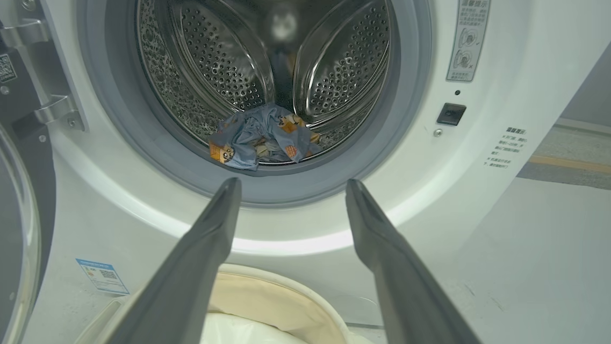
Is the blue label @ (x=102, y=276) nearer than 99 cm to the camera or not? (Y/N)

Y.

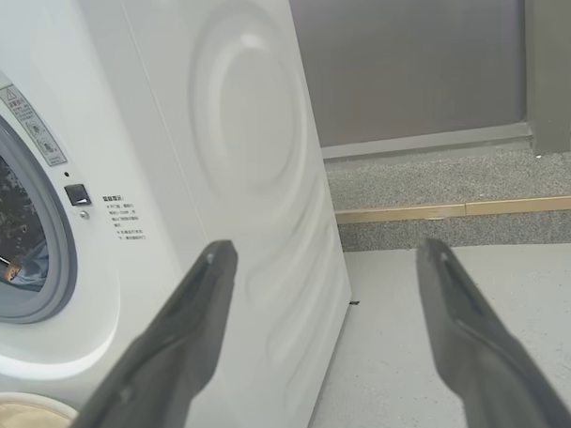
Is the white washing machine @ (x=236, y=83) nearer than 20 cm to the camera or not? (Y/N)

N.

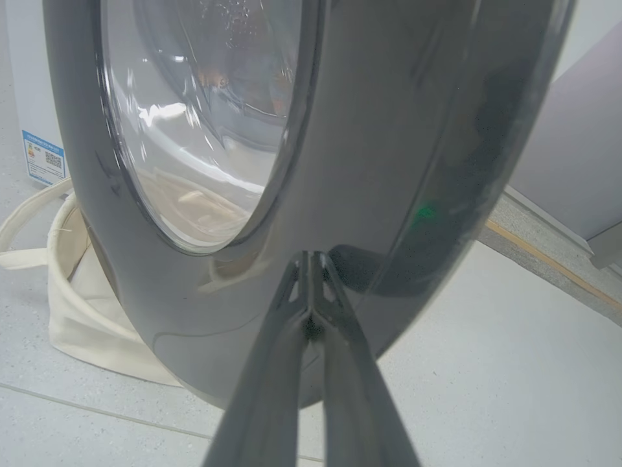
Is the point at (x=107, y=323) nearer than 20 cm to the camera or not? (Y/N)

N.

